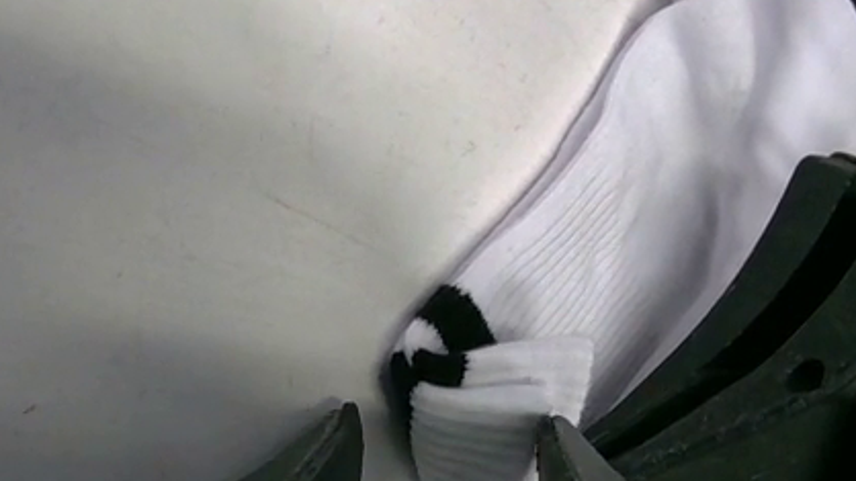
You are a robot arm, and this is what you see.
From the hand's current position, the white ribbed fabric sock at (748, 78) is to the right.
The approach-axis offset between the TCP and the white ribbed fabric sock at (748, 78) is 12.8 cm.
